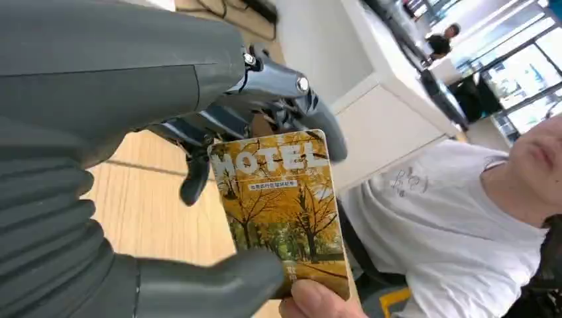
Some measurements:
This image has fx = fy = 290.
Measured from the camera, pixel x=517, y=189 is 43 cm away.
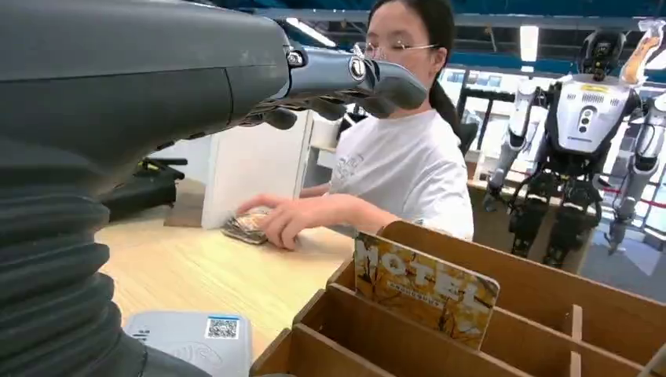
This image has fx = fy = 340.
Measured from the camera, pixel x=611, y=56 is 101 cm away.
